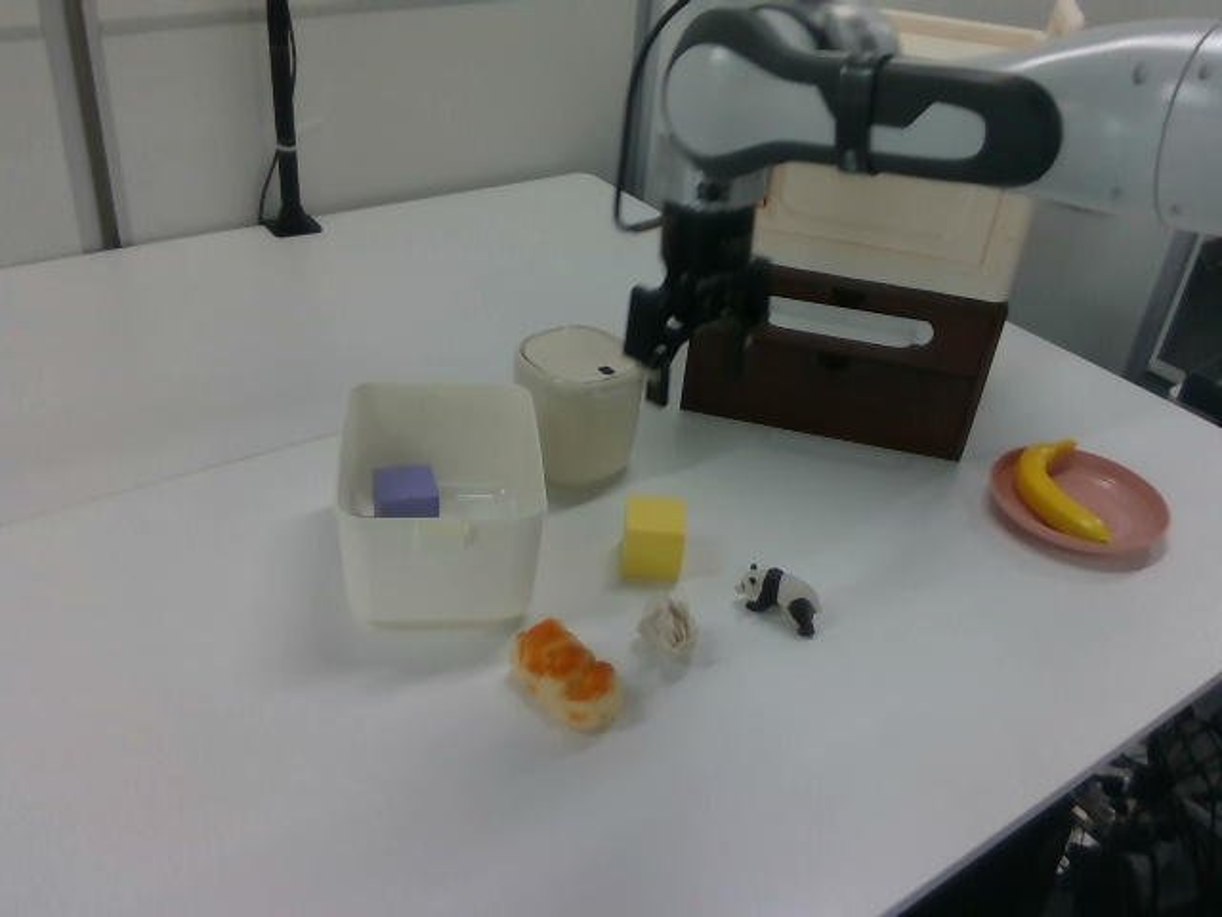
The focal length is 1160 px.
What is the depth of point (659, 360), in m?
0.938
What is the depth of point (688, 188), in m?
0.874
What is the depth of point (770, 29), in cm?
72.5
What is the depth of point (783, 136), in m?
0.710
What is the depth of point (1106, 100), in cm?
61.9
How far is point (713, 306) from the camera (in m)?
0.953
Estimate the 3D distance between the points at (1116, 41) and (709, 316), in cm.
39.3
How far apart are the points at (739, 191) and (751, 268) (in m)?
0.114
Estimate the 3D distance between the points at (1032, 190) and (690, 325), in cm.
33.0
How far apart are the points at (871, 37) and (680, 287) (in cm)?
23.6
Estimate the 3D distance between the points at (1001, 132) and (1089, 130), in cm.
4.5
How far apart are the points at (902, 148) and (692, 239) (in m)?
0.252
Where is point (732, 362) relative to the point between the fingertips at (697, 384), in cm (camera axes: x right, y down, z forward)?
3.2, -2.1, 2.2
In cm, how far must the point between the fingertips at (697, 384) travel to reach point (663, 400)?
5.0
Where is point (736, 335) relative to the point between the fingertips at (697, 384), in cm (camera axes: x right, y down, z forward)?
3.4, -4.3, 0.8
